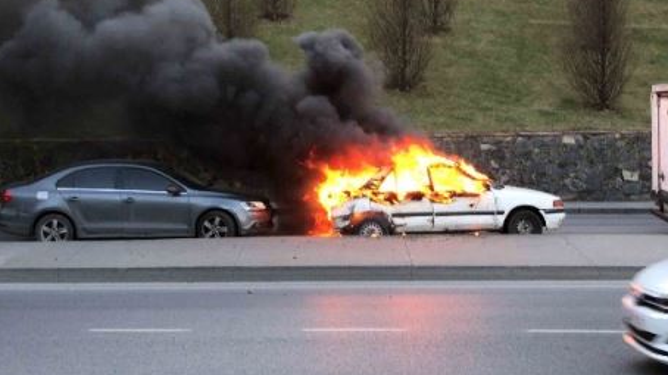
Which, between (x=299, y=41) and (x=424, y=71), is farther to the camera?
(x=424, y=71)

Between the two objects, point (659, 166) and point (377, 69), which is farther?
point (377, 69)

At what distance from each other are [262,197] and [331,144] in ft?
6.29

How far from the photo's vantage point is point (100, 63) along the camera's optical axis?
18540mm

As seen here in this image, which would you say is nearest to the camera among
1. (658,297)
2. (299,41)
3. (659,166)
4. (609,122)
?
(658,297)

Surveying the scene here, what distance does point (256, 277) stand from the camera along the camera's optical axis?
36.0 feet

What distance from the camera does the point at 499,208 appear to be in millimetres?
14073

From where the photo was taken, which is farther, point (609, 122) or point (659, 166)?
point (609, 122)

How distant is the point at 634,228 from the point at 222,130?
24.4ft

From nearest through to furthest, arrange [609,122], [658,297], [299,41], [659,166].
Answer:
[658,297], [659,166], [299,41], [609,122]

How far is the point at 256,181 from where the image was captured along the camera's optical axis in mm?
17952

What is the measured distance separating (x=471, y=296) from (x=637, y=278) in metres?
3.24

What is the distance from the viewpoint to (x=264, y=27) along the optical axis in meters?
28.8

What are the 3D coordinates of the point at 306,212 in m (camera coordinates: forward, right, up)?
(15.88, -0.44, -0.40)

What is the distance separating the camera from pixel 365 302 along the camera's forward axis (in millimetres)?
9507

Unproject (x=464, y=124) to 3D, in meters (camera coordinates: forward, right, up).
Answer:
(23.51, 3.11, 1.51)

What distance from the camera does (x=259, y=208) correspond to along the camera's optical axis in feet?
47.4

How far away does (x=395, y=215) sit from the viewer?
13.9 m

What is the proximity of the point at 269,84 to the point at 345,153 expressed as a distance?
9.10ft

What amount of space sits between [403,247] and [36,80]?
31.8 feet

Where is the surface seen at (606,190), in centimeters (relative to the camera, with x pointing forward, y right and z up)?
(2221, 614, -6)

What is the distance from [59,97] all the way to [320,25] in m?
11.3

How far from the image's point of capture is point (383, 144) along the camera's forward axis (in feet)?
53.2
